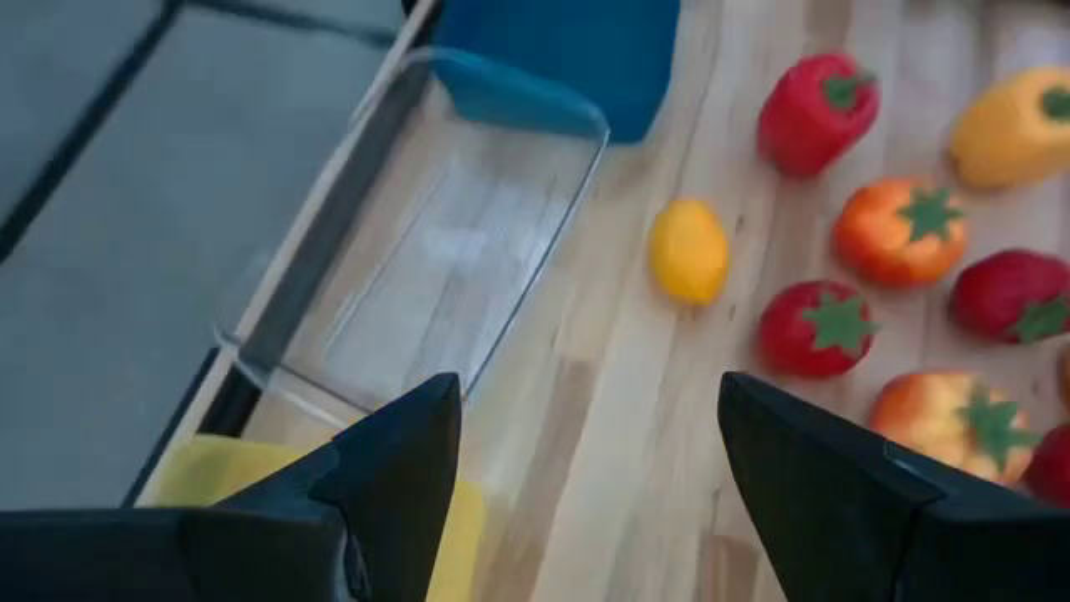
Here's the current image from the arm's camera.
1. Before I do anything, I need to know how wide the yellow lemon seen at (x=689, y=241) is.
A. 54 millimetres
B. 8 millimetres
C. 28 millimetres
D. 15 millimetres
A.
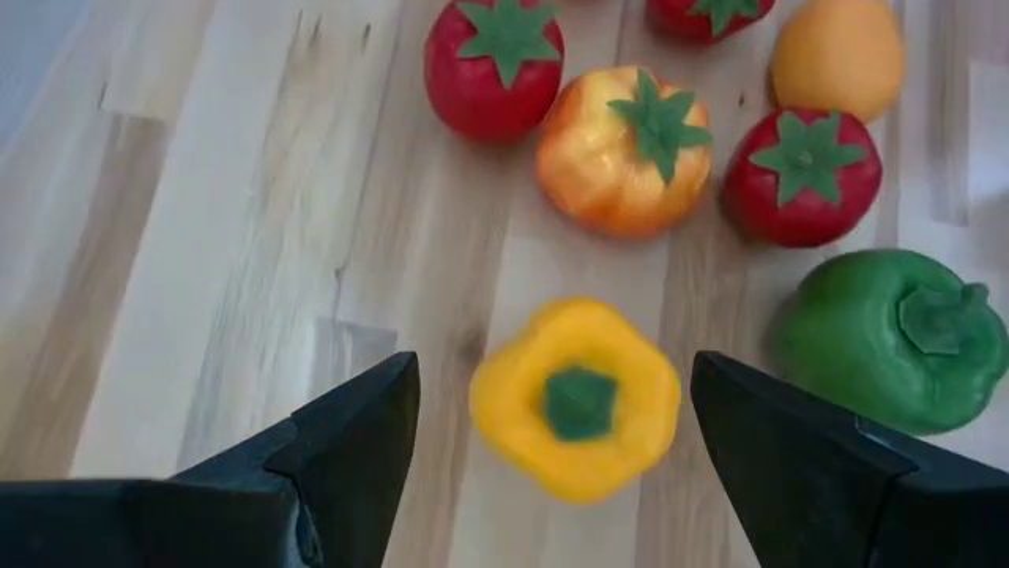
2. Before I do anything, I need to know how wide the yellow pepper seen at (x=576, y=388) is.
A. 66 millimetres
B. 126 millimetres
A.
